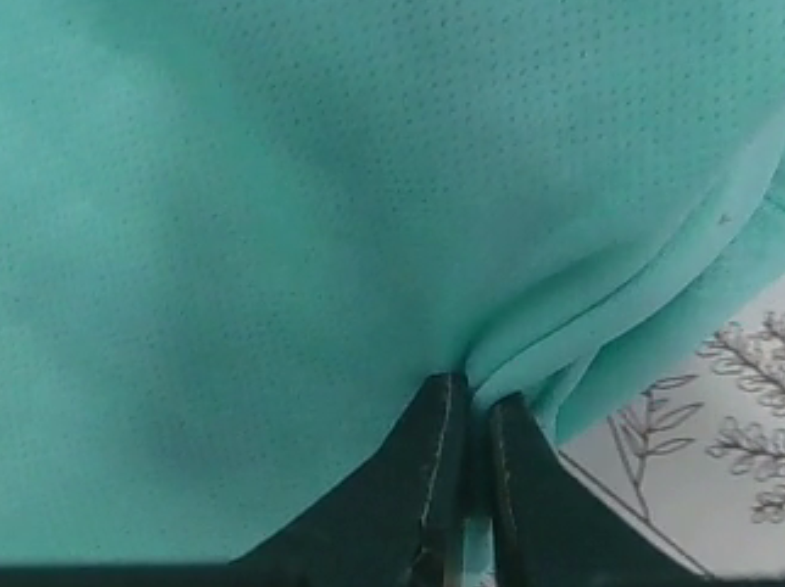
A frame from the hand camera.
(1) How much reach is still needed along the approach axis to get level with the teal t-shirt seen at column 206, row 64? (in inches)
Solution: around 1.5 inches
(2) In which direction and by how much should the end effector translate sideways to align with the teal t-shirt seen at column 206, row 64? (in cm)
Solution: left 4.1 centimeters
